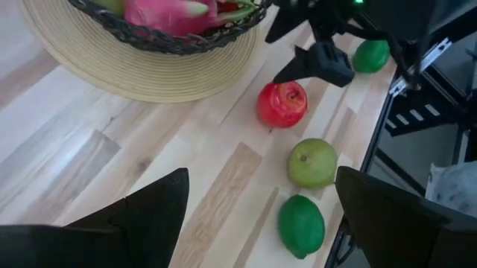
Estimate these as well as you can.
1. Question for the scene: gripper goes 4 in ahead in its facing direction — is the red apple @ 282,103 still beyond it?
Yep
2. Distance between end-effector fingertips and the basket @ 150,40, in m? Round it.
0.26 m.
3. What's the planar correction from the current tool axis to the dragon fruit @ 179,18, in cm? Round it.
Move 8 cm to the left and 9 cm up.
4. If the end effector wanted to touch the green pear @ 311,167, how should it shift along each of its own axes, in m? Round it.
In the end effector's own frame, reaching the green pear @ 311,167 takes a move of 0.10 m to the right, 0.11 m down and 0.23 m forward.
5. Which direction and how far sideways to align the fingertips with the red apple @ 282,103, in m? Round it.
Should be 0.05 m to the right.
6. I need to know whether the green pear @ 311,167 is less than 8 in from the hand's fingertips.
Nope
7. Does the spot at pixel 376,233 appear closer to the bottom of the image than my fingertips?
Yep.
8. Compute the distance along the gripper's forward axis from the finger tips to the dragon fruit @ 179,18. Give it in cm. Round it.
22 cm ahead.
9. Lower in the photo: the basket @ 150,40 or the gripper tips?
In the photo, the gripper tips appear lower than the basket @ 150,40.
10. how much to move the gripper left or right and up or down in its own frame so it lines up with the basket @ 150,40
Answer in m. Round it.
To center the basket @ 150,40 on the tool axis, the gripper moves 0.12 m to the left and 0.07 m up.
